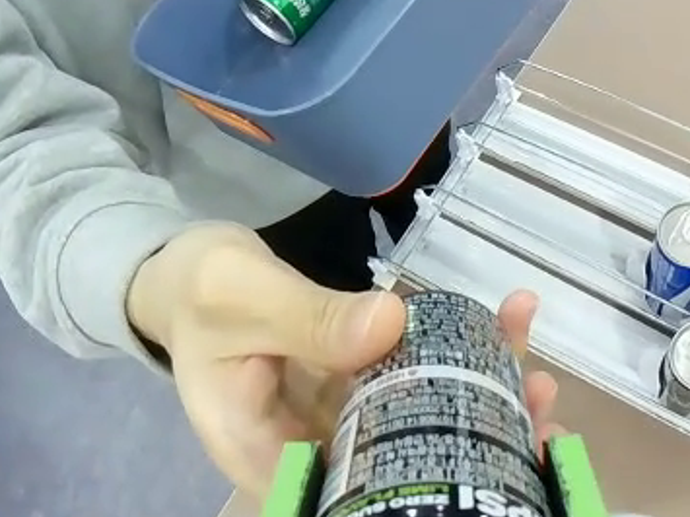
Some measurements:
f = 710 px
How much distance lies between the black can seen at (436, 399) and the spot at (187, 512), point to point in centimeters? Just the number. 158.8
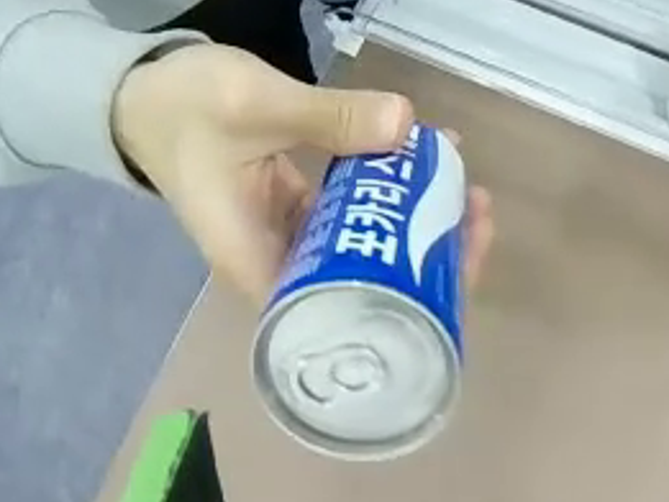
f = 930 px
How much distance lies between the blue Pocari can seen at (370, 321) and the spot at (306, 357), point to point in centimeters? Just the number. 2.0
